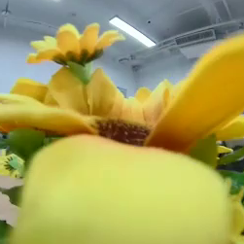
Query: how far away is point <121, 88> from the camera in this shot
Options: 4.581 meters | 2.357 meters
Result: 4.581 meters
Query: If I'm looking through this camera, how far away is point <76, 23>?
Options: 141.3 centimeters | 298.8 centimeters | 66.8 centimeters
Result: 298.8 centimeters
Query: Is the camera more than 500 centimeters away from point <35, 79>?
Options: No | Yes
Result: No
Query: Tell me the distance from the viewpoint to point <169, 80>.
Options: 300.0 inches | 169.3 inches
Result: 169.3 inches
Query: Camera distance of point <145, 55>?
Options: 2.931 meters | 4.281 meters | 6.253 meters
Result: 4.281 meters
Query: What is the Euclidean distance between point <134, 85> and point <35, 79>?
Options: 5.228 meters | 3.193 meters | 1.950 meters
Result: 3.193 meters
